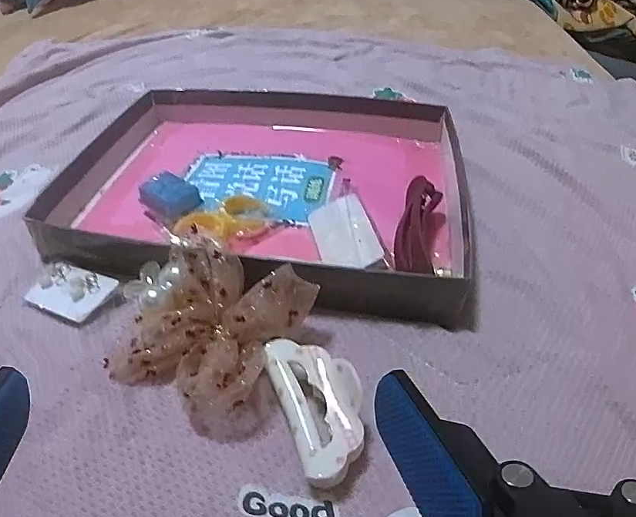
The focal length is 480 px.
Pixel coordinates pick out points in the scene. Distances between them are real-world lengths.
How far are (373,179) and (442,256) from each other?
10.4cm

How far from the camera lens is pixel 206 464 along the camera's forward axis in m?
0.210

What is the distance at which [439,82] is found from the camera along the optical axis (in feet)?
1.759

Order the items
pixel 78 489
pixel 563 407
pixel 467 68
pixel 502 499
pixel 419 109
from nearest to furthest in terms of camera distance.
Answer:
pixel 502 499 → pixel 78 489 → pixel 563 407 → pixel 419 109 → pixel 467 68

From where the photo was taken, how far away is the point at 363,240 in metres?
0.307

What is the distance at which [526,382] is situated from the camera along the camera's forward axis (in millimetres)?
246

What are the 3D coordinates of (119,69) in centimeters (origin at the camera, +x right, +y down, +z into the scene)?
(-26.8, -26.9, 58.5)

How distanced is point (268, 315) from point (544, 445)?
0.545 ft

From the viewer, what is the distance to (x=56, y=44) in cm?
68.9

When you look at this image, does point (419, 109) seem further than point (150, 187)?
Yes

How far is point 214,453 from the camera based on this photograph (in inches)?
8.46

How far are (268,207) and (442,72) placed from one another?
35.6 cm

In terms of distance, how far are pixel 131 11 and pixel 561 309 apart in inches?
42.84

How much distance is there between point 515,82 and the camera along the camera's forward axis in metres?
0.554

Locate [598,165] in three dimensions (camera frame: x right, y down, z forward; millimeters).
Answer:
(290, -88, 411)

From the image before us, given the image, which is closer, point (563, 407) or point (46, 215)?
point (563, 407)

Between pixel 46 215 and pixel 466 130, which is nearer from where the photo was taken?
pixel 46 215

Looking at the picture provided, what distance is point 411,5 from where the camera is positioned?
880 mm

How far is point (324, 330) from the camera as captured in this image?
275 mm

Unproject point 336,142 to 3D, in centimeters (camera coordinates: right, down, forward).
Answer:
(2.0, -10.8, 43.7)

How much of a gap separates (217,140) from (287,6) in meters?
0.576

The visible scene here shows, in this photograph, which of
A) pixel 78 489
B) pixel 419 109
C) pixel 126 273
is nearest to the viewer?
pixel 78 489

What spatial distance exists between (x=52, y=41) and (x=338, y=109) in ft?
2.063
